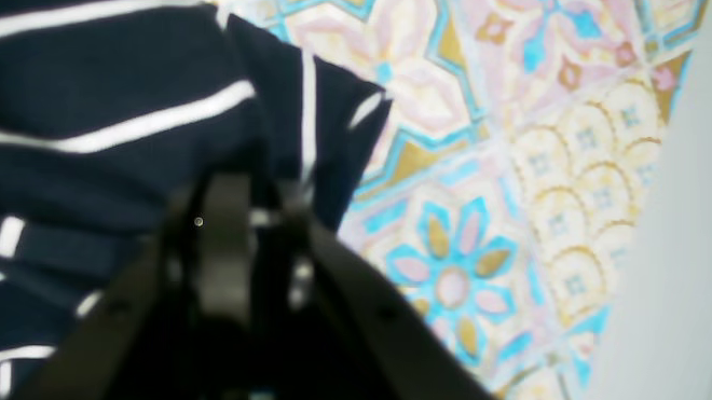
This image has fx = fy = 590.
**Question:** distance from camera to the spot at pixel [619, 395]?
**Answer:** 0.296 meters from the camera.

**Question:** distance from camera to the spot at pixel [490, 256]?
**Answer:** 0.262 meters from the camera.

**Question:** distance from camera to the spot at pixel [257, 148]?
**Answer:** 0.183 meters from the camera.

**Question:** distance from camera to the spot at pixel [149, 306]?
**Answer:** 0.080 meters from the camera.

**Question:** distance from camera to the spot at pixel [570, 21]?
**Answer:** 0.290 meters from the camera.

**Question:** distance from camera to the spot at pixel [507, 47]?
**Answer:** 0.272 meters from the camera.

